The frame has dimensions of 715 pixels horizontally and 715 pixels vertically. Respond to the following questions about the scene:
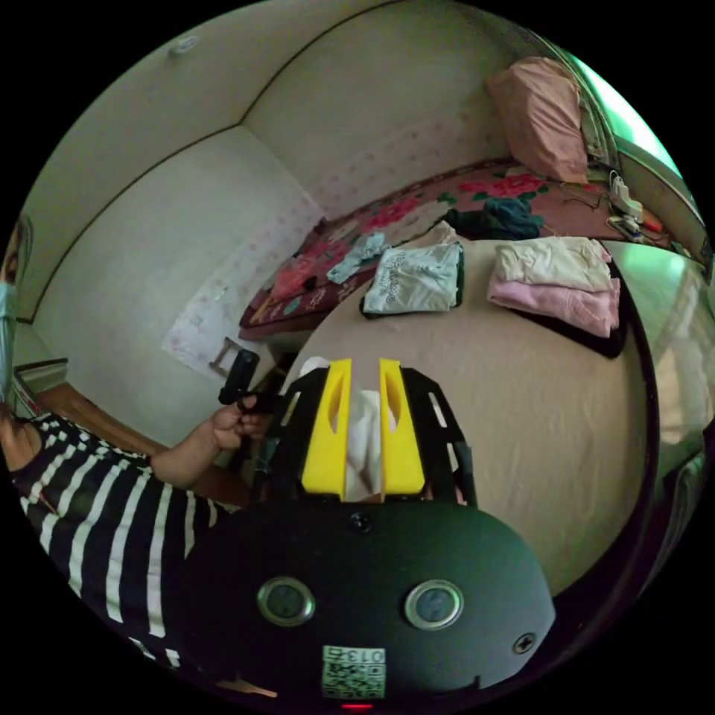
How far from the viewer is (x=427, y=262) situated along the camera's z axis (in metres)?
0.63

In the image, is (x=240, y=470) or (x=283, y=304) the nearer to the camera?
(x=283, y=304)

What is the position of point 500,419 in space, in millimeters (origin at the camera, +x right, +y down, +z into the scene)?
(276, 108, 345)

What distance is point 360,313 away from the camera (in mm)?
825

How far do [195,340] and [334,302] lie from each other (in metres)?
1.88

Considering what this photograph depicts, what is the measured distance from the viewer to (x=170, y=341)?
5.750 feet

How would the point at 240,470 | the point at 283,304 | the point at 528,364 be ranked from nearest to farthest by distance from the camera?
the point at 528,364, the point at 283,304, the point at 240,470

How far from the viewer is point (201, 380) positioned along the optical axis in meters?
2.03

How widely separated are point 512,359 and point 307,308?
49.61 inches

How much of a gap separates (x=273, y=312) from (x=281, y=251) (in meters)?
1.32

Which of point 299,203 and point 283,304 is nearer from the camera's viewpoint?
point 283,304

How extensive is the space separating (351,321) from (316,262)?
1.37 meters

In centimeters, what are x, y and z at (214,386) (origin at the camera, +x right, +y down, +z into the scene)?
(-170.2, 26.0, 213.7)

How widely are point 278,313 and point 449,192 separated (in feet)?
6.00

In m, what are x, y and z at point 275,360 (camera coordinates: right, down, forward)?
(-0.850, -0.041, 2.034)

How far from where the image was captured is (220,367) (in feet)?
6.98

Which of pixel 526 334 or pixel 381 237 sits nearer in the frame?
pixel 526 334

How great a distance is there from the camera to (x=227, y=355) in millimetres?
2177

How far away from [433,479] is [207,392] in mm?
2720

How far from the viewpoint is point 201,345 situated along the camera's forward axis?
200.4cm

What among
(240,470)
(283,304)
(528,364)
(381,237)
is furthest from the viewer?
(240,470)

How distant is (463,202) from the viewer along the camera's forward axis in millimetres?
1087

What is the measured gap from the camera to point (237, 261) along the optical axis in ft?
7.13
